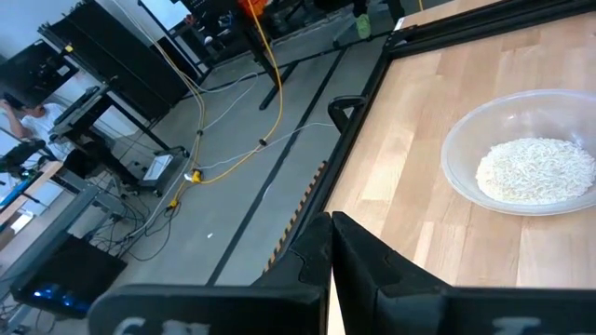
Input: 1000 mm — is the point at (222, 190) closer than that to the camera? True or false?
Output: false
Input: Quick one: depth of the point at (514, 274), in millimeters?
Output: ~273 mm
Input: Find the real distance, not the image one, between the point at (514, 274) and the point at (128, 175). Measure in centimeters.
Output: ~350.3 cm
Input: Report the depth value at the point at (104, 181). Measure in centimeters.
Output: ~348.9 cm
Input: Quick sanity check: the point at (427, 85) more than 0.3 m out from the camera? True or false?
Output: true
